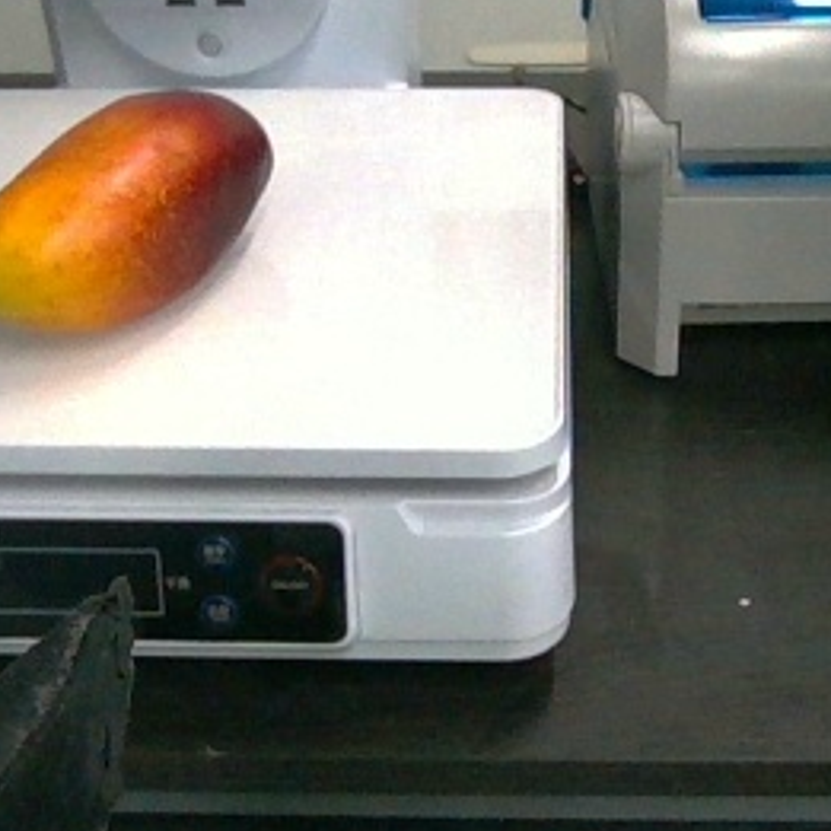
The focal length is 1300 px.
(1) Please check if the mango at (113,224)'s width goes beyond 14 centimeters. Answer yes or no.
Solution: No
